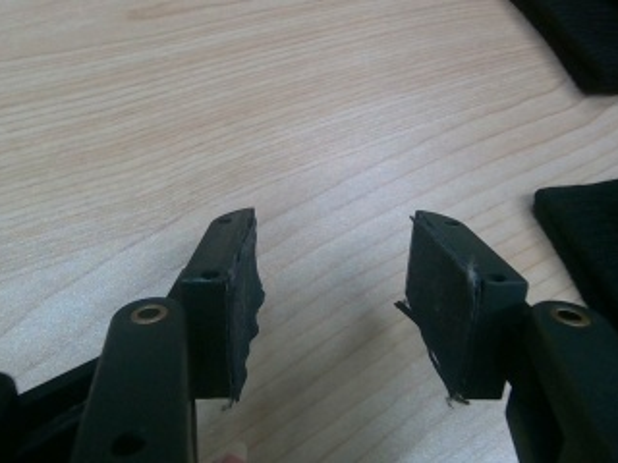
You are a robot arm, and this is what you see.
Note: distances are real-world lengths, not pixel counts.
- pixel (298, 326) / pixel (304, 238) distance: 2.7 cm
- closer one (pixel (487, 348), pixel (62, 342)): Pixel (487, 348)
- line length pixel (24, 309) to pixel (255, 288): 6.3 cm
